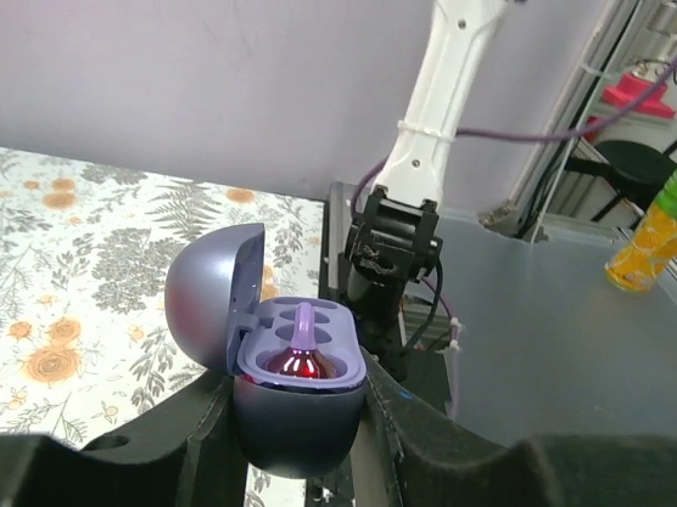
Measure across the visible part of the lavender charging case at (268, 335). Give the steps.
Real span ~ 5.4 cm
Edges: (207, 235), (344, 459)
Span in pixels = sqrt((344 - 207)**2 + (459 - 235)**2) = 263 px
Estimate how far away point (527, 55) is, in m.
0.622
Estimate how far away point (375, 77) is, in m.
0.649
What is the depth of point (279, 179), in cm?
75.1
